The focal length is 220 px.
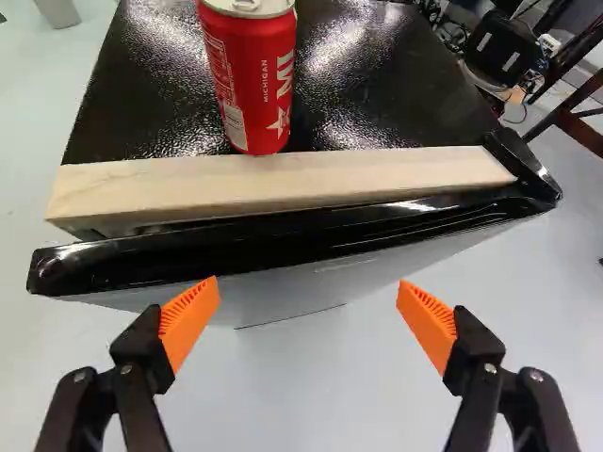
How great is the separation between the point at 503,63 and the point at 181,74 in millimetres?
1531

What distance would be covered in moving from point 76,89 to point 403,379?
7.274 ft

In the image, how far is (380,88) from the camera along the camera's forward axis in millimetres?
283

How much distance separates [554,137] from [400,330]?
6.862 ft

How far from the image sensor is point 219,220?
7.81 inches

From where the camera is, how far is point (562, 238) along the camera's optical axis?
1.31 m

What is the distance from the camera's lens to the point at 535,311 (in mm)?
1090

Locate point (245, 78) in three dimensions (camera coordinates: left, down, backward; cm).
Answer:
(4.2, -10.2, -14.6)

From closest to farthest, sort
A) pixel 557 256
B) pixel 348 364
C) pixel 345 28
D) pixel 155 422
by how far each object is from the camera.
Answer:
pixel 155 422 → pixel 345 28 → pixel 348 364 → pixel 557 256

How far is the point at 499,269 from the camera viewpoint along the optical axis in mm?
1159

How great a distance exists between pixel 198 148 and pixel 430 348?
0.24 metres

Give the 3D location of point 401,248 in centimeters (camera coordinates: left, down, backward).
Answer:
(-9.1, 1.3, -22.4)

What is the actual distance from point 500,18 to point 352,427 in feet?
6.14

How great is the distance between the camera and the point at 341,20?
0.34 meters

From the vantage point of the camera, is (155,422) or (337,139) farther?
(337,139)

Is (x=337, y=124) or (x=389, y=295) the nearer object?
(x=337, y=124)

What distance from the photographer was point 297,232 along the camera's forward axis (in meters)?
0.20

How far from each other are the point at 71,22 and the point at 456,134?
8.363 feet

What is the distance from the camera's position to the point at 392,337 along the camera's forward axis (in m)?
0.94

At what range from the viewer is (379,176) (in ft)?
0.72

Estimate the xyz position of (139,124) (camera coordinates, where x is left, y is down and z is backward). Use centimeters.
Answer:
(16.1, -10.4, -21.1)

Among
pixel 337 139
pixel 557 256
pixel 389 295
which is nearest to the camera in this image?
pixel 337 139

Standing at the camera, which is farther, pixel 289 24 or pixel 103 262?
pixel 103 262
